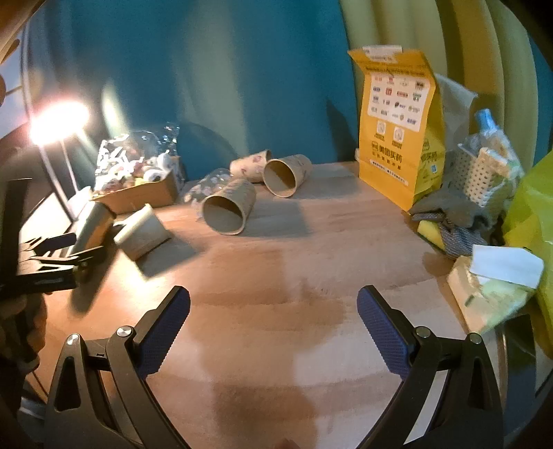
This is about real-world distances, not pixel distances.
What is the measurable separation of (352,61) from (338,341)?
0.509m

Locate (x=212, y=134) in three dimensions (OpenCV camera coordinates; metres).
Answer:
(-0.146, -0.217, 0.455)

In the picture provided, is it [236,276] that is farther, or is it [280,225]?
[280,225]

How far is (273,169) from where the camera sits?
15.57 inches

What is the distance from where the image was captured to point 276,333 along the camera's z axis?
0.198 m

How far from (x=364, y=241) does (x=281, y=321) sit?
15.7cm

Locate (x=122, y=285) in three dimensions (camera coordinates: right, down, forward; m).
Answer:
(-0.238, 0.092, 0.263)

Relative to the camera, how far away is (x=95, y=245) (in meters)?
0.295

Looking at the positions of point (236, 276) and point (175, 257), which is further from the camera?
point (175, 257)

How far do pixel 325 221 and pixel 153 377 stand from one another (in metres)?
0.314

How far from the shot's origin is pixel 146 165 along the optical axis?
419 mm

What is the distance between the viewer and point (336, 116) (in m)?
0.424

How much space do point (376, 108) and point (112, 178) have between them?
55.3 cm

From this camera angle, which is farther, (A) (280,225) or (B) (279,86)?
(B) (279,86)

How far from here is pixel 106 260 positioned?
31.0 centimetres

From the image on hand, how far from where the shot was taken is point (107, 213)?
0.336 metres

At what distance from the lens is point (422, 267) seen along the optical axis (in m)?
0.224

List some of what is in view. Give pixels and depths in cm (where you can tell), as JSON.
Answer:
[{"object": "wooden table", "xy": [311, 262], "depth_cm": 26.5}, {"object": "yellow bag", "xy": [397, 127], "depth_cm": 25.8}, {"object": "basket", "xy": [484, 172]}, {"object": "cup", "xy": [227, 210], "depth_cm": 36.2}, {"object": "tissue pack", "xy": [490, 280]}]
